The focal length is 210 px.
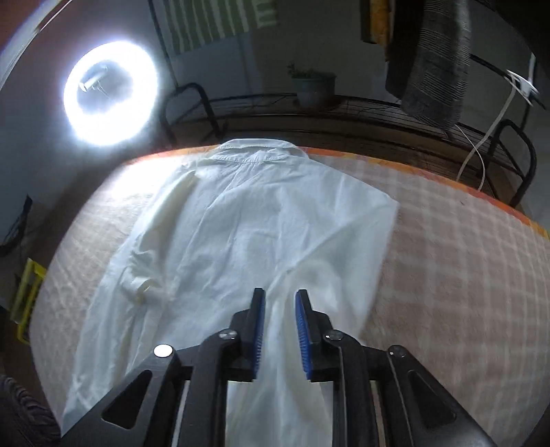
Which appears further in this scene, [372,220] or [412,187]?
[412,187]

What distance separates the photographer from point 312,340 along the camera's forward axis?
0.08 metres

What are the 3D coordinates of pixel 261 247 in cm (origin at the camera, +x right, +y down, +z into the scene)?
(-1.5, 0.9, 20.9)

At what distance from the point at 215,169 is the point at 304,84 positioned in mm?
489

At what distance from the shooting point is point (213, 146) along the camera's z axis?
0.37 m

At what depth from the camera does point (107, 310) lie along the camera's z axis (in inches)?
7.73

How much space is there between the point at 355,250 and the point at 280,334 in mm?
99

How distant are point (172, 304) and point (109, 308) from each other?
0.11 metres

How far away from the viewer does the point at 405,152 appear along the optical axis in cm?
77.4

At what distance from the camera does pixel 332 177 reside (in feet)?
0.78

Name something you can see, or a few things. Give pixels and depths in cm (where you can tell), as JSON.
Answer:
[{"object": "grey checked cloth", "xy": [433, 58]}, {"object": "potted plant", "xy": [311, 86], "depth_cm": 53.7}, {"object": "white shirt", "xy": [241, 234], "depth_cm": 22.2}, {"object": "lit ring light", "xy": [110, 93]}, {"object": "plaid cloth", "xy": [464, 275]}]

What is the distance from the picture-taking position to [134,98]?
32.5 cm

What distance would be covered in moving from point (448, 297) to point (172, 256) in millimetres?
304

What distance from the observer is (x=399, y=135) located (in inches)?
20.56

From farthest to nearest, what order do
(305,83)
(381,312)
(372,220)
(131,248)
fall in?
(305,83)
(131,248)
(372,220)
(381,312)

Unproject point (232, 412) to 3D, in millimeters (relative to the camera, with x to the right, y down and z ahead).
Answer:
(-36, 139, 124)

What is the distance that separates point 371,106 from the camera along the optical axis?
1.972ft

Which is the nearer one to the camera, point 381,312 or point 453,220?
point 381,312
